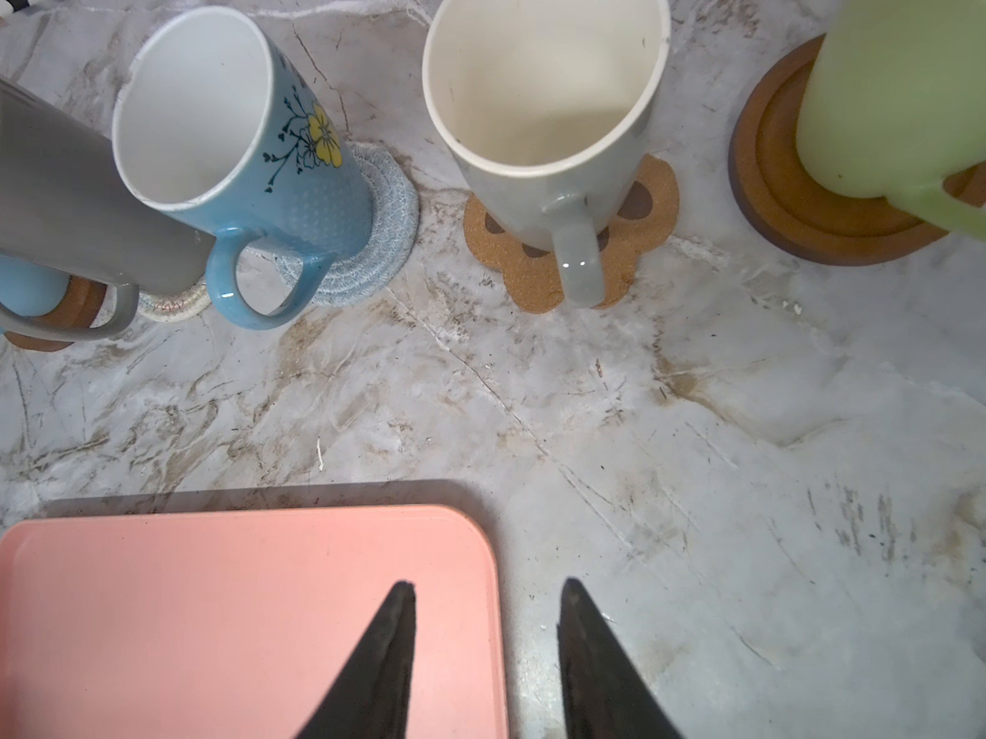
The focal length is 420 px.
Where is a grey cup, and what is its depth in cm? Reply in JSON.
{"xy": [13, 183], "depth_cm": 19.0}
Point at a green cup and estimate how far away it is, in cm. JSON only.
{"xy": [937, 80], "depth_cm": 12.5}
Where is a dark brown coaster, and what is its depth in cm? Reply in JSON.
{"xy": [826, 226], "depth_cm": 19.7}
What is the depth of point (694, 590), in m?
0.203
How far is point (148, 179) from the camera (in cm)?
17.9
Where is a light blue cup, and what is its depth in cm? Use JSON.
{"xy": [219, 140], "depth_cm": 20.7}
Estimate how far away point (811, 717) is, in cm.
18.6
